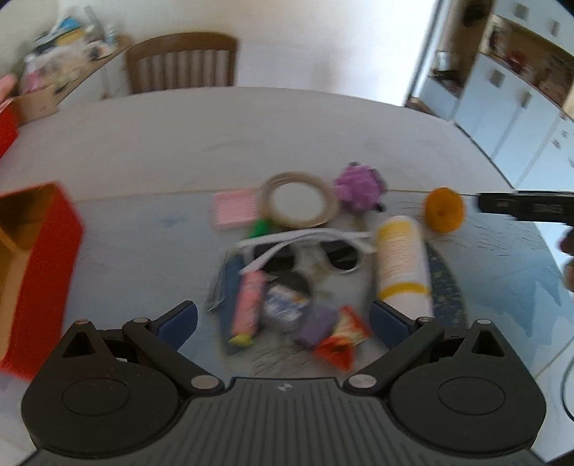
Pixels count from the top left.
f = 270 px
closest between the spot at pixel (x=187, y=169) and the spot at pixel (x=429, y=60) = The spot at pixel (x=187, y=169).
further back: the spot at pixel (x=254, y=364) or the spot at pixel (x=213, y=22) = The spot at pixel (x=213, y=22).
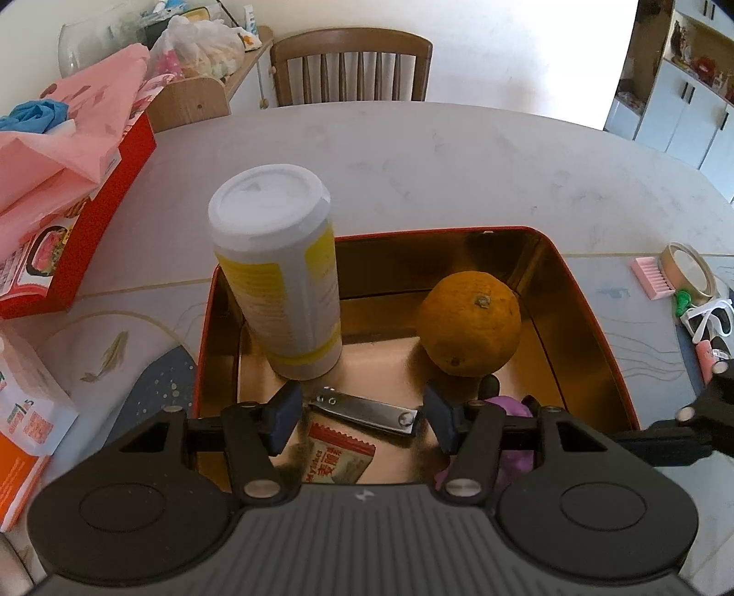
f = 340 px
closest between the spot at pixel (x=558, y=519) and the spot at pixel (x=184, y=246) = The spot at pixel (x=558, y=519).
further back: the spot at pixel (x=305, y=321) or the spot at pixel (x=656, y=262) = The spot at pixel (x=656, y=262).
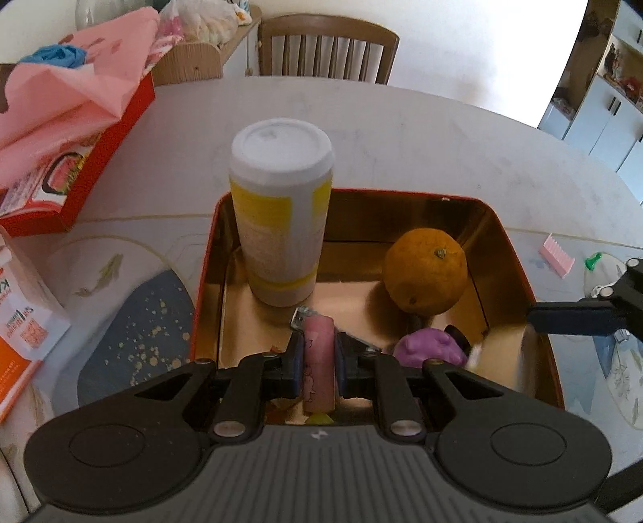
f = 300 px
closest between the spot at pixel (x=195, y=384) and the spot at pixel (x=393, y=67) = The spot at pixel (x=195, y=384).
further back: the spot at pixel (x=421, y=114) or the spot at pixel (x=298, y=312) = The spot at pixel (x=421, y=114).
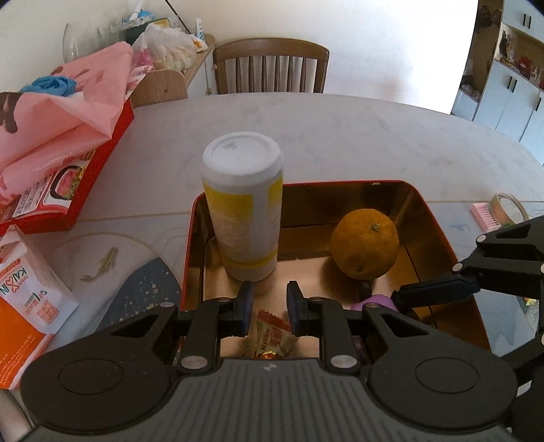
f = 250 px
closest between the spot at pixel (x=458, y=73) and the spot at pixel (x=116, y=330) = The spot at pixel (x=116, y=330).
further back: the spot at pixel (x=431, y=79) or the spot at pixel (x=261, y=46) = The spot at pixel (x=431, y=79).
